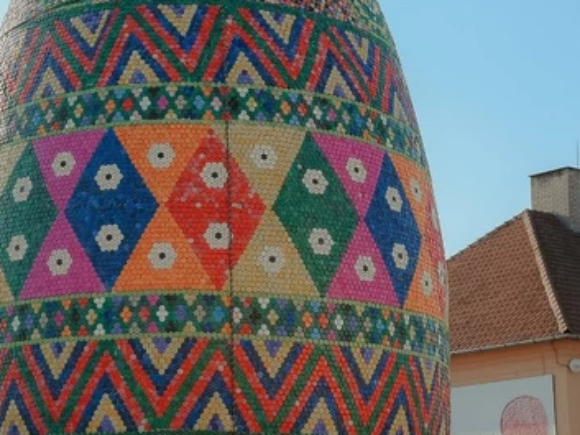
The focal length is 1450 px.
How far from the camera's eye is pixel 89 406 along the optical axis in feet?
19.1

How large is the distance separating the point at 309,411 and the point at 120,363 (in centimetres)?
80

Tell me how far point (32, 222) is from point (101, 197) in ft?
1.19

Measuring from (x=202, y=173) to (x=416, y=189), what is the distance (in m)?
1.17

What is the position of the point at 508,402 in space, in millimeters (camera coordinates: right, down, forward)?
(4546, 3868, 30234)

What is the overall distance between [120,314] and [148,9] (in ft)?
4.60

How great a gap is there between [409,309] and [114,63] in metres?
1.69

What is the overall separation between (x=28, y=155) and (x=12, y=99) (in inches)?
14.2

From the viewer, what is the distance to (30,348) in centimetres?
602

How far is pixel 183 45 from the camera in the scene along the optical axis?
629 centimetres

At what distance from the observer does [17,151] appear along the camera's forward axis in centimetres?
641

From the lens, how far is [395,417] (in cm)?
621

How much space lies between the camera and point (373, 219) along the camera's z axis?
20.9 ft

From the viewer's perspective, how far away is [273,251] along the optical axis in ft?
19.7

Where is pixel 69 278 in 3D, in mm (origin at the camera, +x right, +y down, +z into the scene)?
(-917, 253, 5994)

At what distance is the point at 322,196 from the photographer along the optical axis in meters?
6.21

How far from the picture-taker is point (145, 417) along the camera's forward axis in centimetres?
579

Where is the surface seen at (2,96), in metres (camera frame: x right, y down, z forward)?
(-1.33, -0.56, 6.65)
